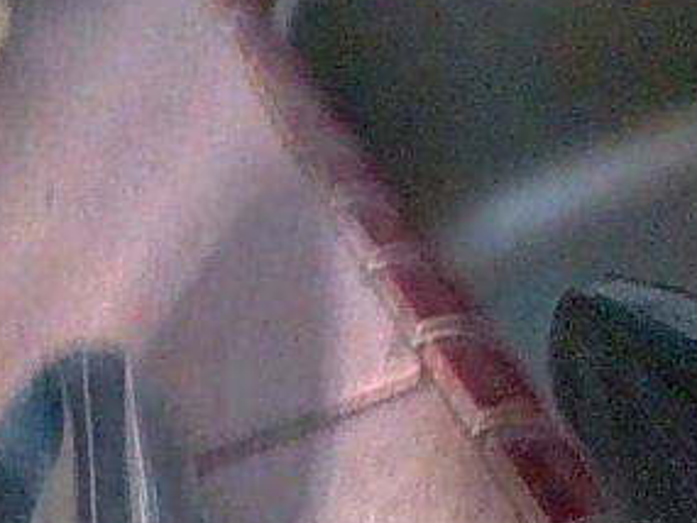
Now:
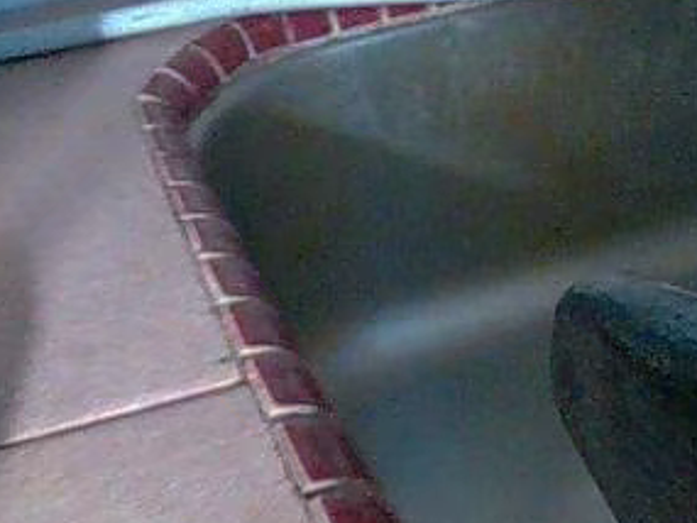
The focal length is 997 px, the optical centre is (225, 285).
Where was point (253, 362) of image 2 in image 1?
[435, 350]
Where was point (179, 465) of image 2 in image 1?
[367, 506]
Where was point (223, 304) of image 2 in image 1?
[377, 269]
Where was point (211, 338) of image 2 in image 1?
[371, 314]
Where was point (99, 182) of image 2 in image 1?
[184, 105]
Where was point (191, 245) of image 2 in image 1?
[317, 184]
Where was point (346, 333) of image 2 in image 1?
[467, 219]
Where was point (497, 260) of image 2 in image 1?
[633, 111]
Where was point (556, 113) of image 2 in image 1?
out of view
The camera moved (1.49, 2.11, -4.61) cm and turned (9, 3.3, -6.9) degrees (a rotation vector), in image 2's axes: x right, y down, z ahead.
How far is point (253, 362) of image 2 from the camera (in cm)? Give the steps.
Match in image 1: (435, 350)
Lens distortion: small
Without the rotation = (435, 350) rotated by (-9, -3.3, 6.9) degrees = (361, 530)
Shift in y = 530 - 362 = 168 px
Pixels from centre = 530 - 285 = 245 px
Depth = (focal length × move down - pixels from centre × move ahead) / shift = (997 × 2.11 - 245 × (-4.61)) / 168 = (2103.67 - (-1129.45)) / 168 = 3233.12 / 168 = 19.2 cm
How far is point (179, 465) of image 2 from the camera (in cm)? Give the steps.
Match in image 1: (367, 506)
Lens distortion: small
Without the rotation = (367, 506) rotated by (-9, -3.3, 6.9) degrees = (276, 689)
Shift in y = 689 - 465 = 224 px
Pixels from centre = 689 - 285 = 404 px
Depth = (focal length × move down - pixels from centre × move ahead) / shift = (997 × 2.11 - 404 × (-4.61)) / 224 = (2103.67 - (-1862.44)) / 224 = 3966.11 / 224 = 17.7 cm
